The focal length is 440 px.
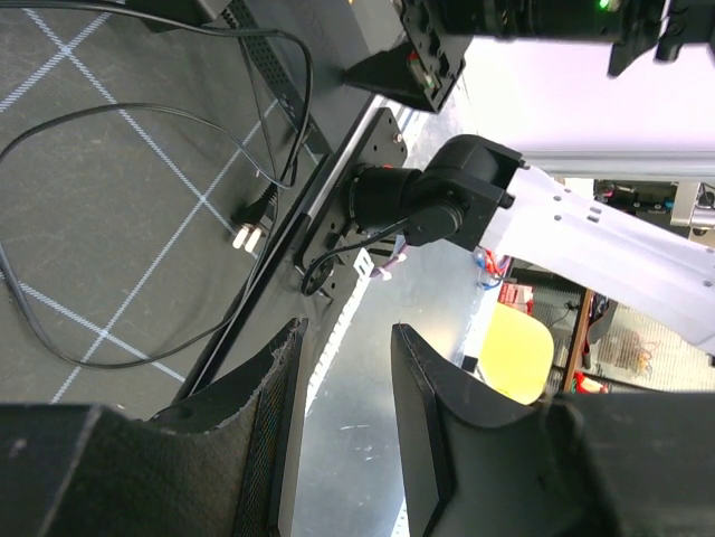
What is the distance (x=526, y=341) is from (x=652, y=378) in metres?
2.040

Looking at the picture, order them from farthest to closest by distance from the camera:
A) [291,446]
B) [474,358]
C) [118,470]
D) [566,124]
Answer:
[474,358]
[566,124]
[291,446]
[118,470]

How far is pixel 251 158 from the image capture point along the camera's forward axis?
32.4 centimetres

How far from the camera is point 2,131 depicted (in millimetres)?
200

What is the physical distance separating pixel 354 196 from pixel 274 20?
16.3 cm

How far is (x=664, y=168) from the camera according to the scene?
0.600 metres

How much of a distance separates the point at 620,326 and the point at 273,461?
3.746 meters

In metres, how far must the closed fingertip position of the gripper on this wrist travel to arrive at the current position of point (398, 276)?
0.401

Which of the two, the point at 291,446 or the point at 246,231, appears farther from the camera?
the point at 246,231

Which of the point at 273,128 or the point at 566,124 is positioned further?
the point at 566,124

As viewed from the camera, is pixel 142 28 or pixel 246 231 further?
pixel 246 231

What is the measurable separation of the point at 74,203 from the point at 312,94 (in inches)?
7.13

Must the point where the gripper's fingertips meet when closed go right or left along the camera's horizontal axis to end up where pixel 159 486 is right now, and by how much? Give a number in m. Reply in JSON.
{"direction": "left", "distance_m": 0.017}

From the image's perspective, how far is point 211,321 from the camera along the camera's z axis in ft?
1.049

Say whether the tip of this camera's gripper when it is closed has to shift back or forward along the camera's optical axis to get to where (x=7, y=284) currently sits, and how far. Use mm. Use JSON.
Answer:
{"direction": "forward", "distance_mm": 62}

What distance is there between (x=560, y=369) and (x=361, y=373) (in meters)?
3.052

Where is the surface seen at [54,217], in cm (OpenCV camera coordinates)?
(-15.7, -2.7, 22.3)

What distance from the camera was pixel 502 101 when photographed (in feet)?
2.118

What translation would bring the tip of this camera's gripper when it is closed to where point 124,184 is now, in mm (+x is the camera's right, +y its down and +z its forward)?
(-131, -68, 101)

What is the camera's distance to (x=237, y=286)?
335 millimetres

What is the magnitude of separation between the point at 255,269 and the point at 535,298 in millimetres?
3515

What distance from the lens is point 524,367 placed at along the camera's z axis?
1573 mm

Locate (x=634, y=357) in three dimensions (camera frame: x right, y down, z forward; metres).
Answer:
(1.975, 0.619, 3.115)

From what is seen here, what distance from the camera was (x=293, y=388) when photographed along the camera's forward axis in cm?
11.3

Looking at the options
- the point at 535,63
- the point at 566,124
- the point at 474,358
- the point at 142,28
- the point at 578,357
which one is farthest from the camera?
the point at 578,357

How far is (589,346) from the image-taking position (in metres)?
3.140

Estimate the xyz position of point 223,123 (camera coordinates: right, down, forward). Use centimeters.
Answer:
(-9.3, -10.2, 30.1)
